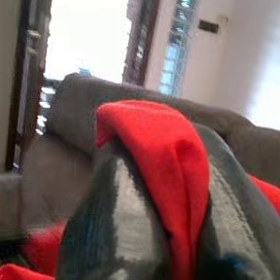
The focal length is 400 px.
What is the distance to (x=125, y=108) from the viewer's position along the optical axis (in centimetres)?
7.4

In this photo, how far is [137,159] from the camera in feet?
0.210

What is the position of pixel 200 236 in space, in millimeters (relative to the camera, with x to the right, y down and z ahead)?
(9, 14, 58)

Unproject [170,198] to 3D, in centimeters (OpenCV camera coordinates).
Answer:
(0.5, 0.9, 6.0)

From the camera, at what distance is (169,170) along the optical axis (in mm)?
62

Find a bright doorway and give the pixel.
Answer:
(87,2)

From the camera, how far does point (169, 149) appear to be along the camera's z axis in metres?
0.064

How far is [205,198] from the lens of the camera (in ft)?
0.200

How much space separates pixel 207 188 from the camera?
6.2cm

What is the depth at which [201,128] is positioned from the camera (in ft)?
0.247

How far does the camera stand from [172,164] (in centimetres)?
6.2
